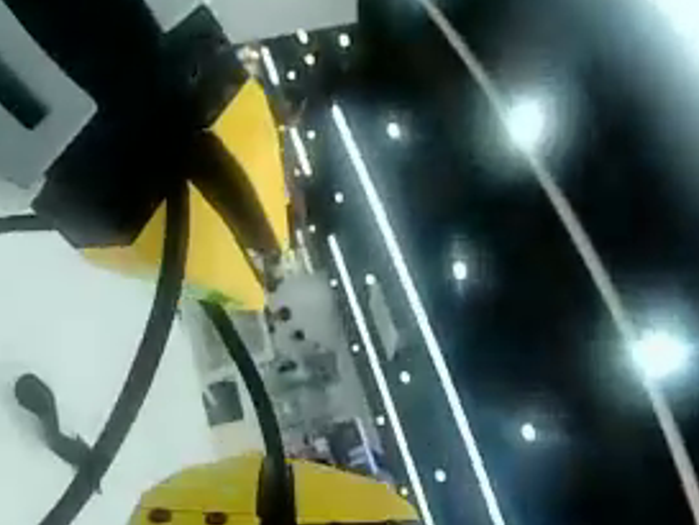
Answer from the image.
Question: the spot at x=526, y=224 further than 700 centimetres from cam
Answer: no

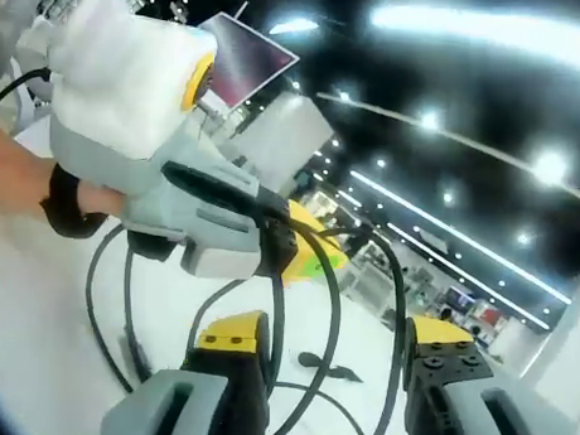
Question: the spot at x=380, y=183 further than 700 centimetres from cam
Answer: no

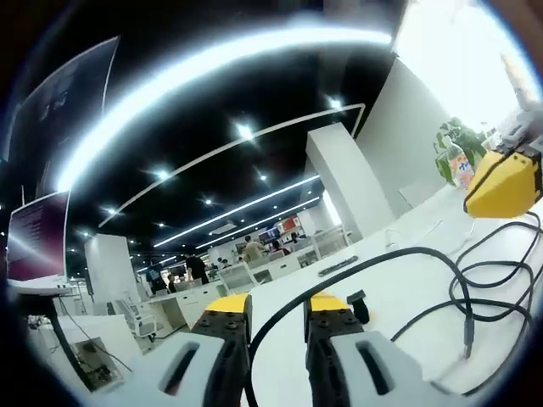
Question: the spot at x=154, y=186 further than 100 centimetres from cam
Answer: yes

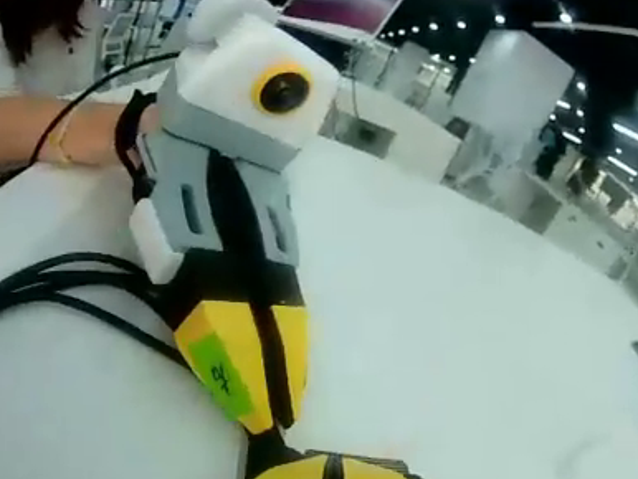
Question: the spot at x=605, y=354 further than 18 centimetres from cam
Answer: yes

